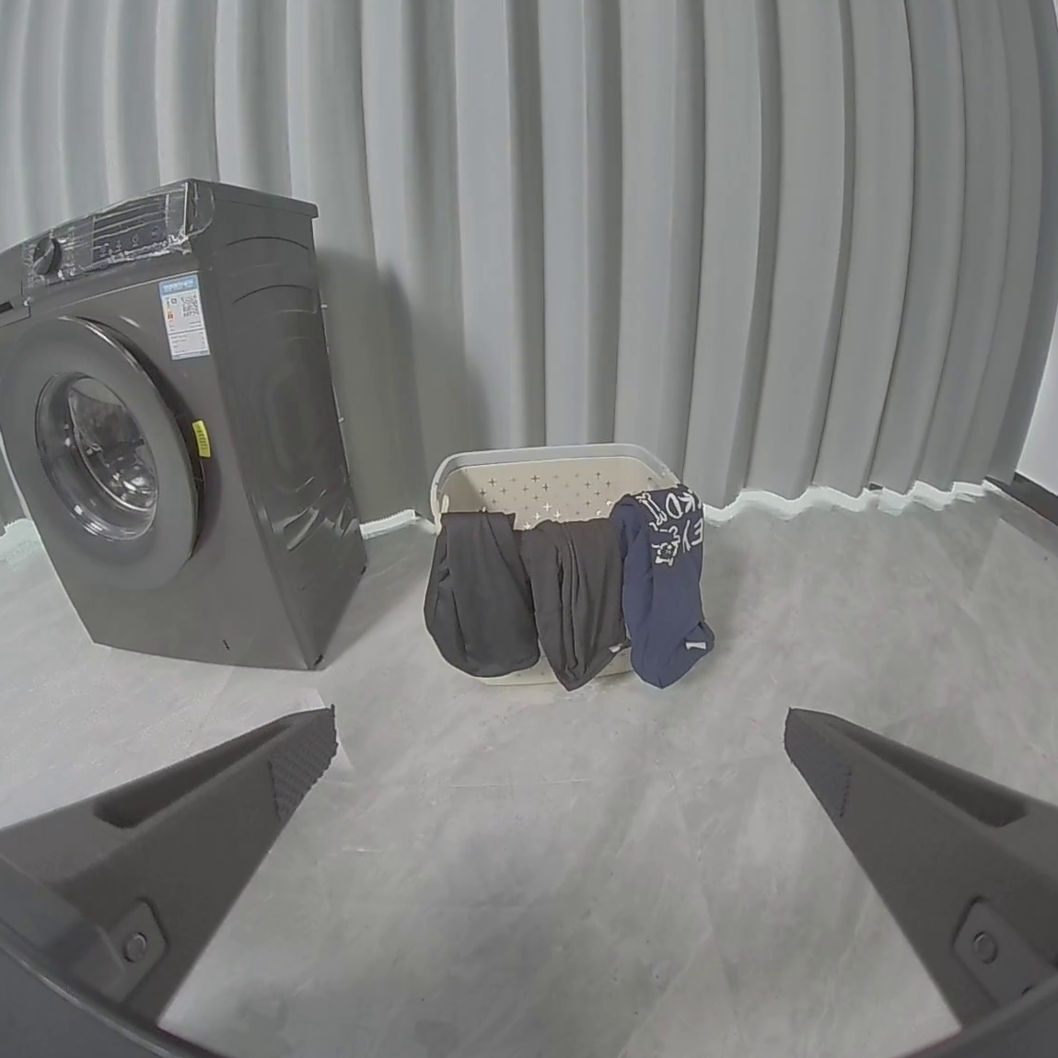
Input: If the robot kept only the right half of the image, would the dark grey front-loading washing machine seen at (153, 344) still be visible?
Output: no
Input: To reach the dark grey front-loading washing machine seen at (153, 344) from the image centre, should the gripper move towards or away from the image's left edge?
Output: towards
